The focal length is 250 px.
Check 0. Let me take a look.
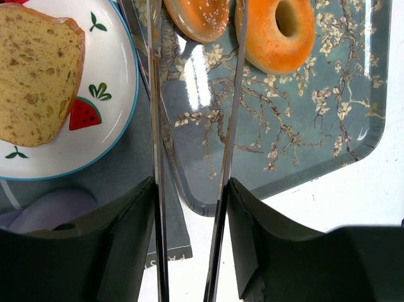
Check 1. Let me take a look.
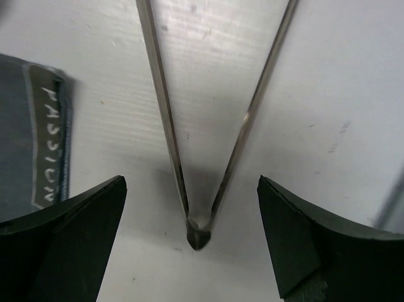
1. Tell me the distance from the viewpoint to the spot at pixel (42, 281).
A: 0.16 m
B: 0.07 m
B
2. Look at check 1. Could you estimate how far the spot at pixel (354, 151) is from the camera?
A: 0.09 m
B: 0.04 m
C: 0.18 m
C
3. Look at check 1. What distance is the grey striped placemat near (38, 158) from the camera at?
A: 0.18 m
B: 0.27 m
A
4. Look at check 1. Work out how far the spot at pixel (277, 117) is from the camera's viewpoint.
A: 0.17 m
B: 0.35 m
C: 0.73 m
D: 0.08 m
A
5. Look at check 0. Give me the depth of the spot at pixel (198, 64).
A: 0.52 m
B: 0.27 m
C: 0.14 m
B
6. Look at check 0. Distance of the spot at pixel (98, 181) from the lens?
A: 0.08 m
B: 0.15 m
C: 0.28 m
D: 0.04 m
C
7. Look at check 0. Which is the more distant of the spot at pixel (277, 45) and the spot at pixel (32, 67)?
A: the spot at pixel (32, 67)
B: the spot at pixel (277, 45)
B
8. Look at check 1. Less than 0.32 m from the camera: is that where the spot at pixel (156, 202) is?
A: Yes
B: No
A
